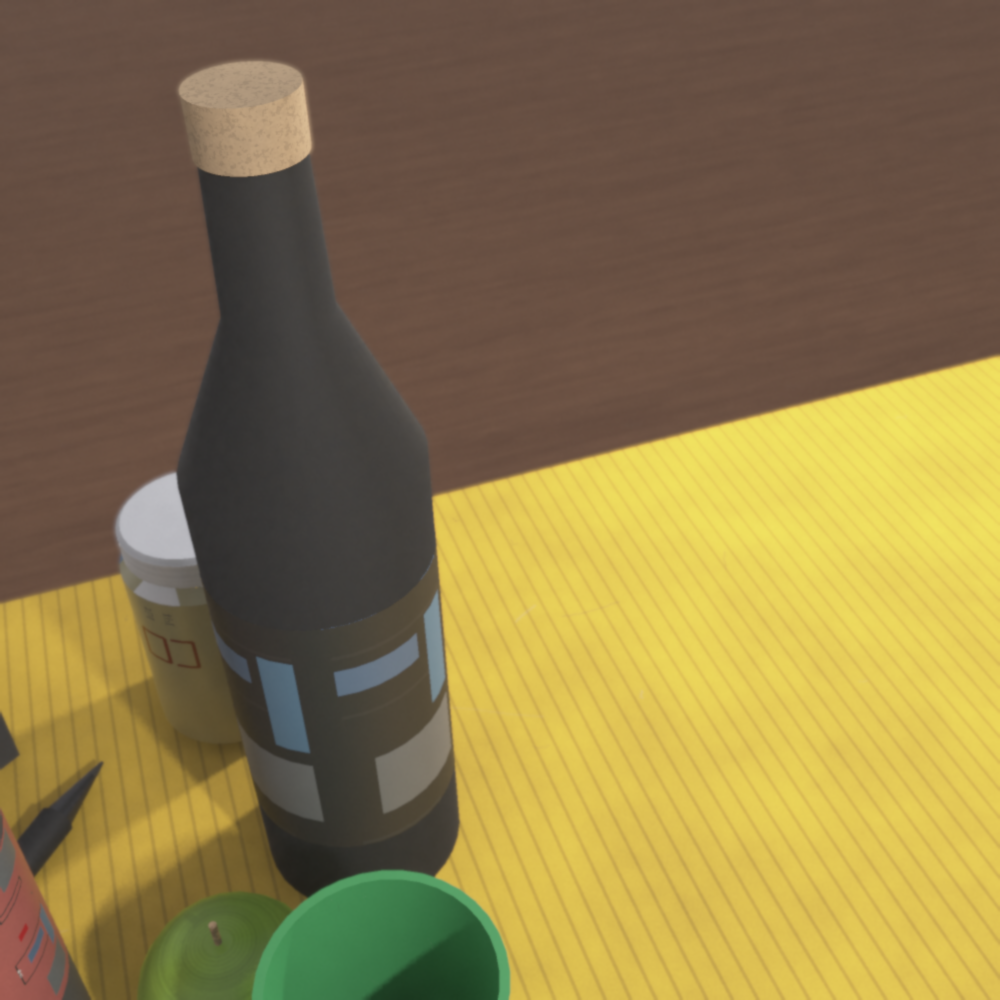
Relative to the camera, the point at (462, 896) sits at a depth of 0.36 meters.
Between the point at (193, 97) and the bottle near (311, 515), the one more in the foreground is the point at (193, 97).
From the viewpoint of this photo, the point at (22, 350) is 1.97 meters away.
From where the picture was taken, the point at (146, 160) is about 2.50 meters away.
